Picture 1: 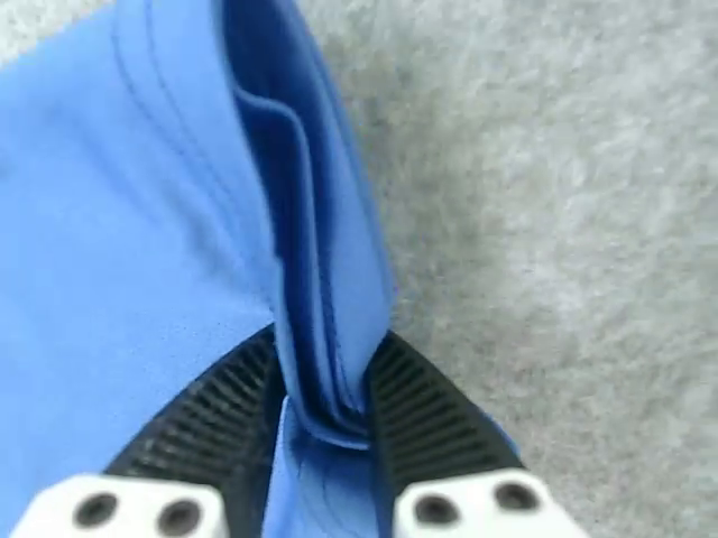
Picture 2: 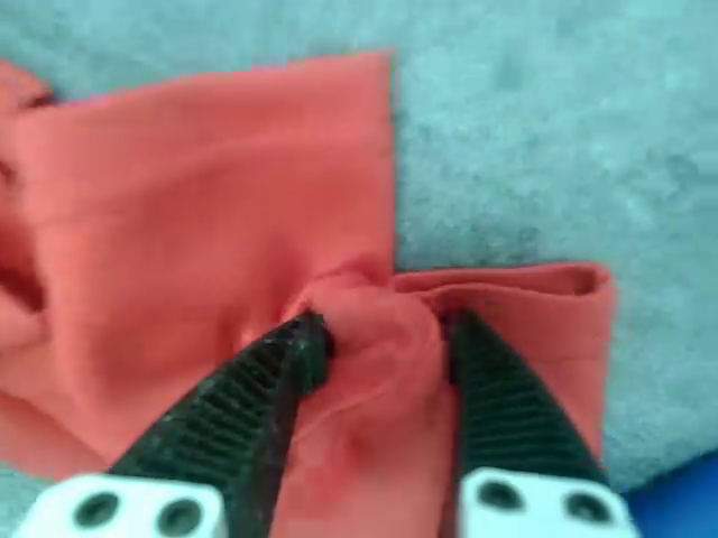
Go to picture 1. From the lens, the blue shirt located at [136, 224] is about 13.6cm away.
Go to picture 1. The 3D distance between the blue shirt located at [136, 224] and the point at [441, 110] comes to 8.4cm.
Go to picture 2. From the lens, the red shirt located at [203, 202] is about 11.1cm away.
